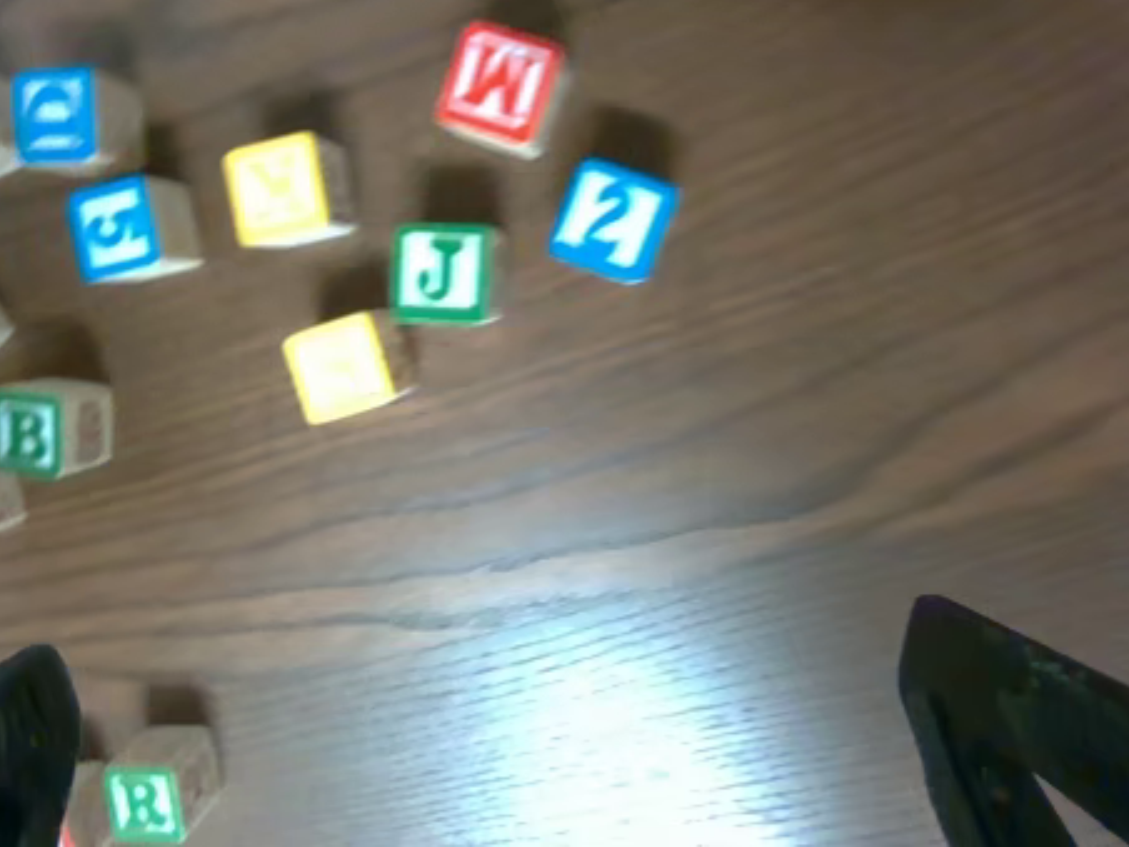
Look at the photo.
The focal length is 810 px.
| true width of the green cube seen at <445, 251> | 31 mm. |
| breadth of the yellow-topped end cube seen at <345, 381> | 33 mm. |
